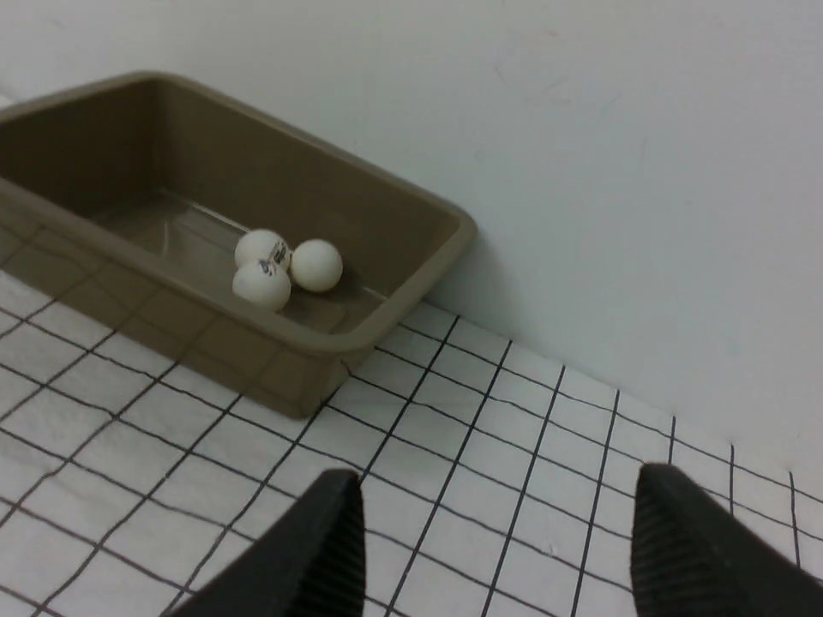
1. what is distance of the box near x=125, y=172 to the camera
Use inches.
23.3 in
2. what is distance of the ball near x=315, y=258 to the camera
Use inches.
22.0 in
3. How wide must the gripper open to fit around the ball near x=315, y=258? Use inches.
1.4 in
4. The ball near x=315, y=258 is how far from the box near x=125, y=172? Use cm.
16.8 cm
